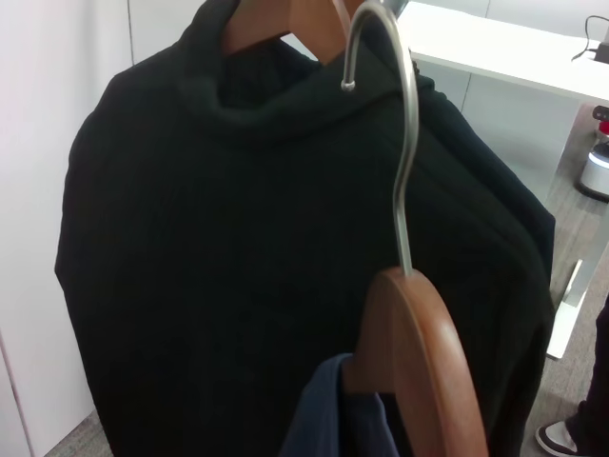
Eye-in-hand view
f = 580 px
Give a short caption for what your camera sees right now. Dark clothes on wooden hangers
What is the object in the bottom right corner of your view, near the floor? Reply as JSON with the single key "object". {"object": "shoe"}
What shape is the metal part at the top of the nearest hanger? A curved hook
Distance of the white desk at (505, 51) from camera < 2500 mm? yep
